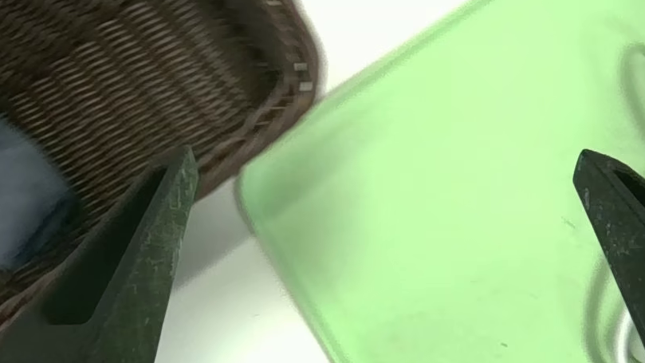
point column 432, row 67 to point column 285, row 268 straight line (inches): 6.2
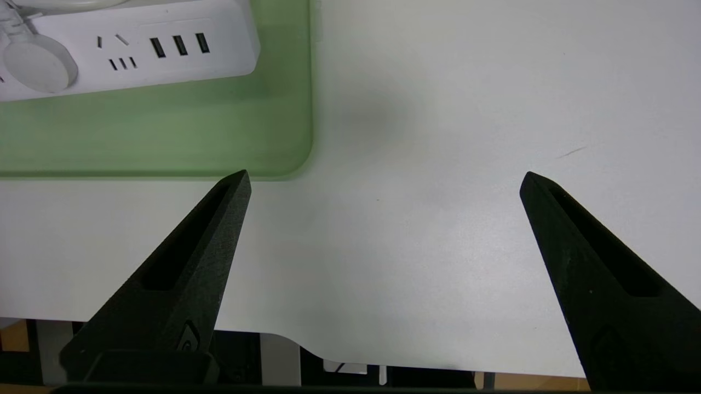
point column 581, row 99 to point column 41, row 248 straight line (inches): 19.3
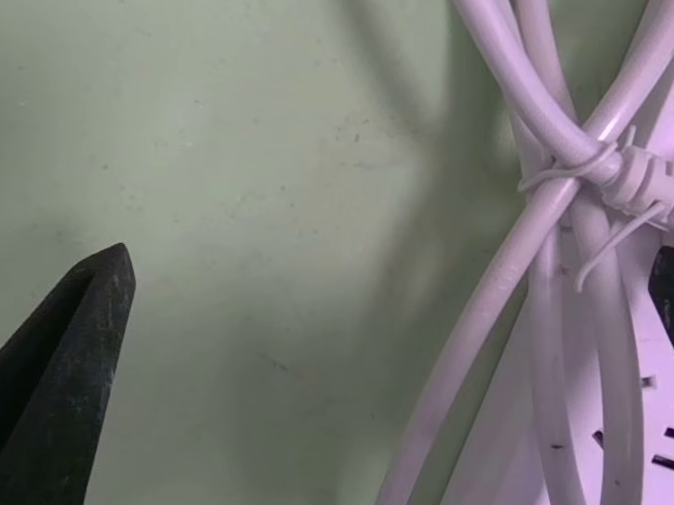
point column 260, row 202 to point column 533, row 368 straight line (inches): 2.8
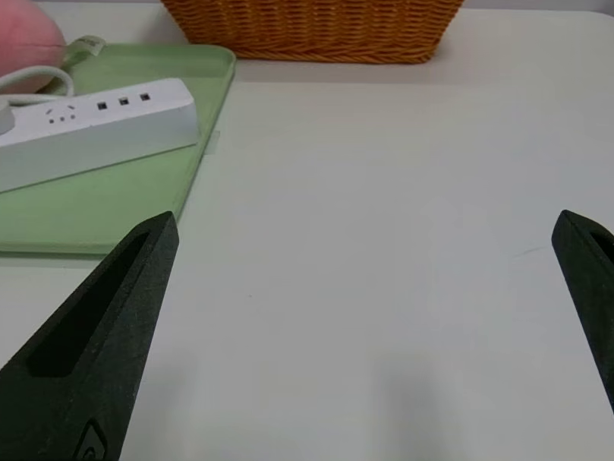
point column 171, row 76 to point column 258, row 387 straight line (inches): 12.1
